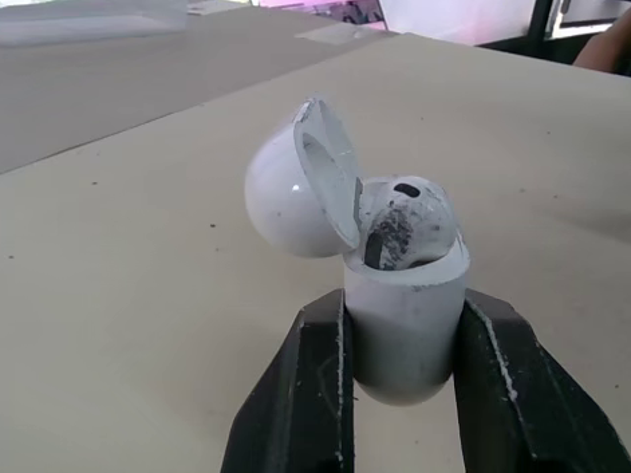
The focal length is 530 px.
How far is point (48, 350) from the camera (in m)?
0.164
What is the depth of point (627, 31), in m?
0.893
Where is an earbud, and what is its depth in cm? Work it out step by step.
Position in the image: (413, 232)
Edge pixels: (411, 177), (411, 267)
Apparent size = 267 - 177 = 90 px
Real size: about 1.4 cm
Depth = focal length * real size / apparent size = 530 * 1.4 / 90 = 8.2 cm
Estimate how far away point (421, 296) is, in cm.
7.6
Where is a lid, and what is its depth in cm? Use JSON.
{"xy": [302, 180], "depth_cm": 7.1}
